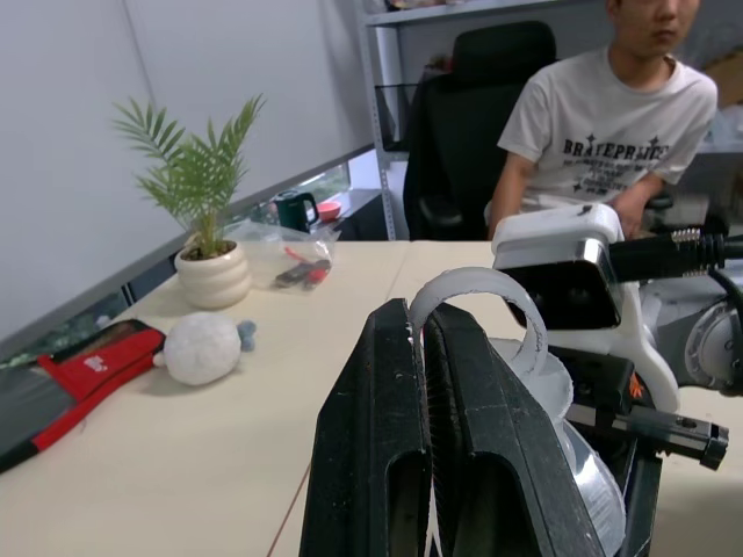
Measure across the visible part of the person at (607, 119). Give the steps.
Actual span ≈ 45.9 cm
Opposite edges: (510, 119), (713, 119)
Span in pixels = 713 − 510 = 203 px
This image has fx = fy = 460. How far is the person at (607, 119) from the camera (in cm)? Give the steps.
Distance from the camera = focal length × actual span / span in pixels = 460 × 45.9 / 203 = 104.0 cm
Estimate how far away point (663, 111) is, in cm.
103.9
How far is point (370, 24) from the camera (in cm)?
153.1
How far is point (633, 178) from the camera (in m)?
1.114
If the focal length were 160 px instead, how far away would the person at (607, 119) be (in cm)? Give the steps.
Distance from the camera = focal length × actual span / span in pixels = 160 × 45.9 / 203 = 36.2 cm
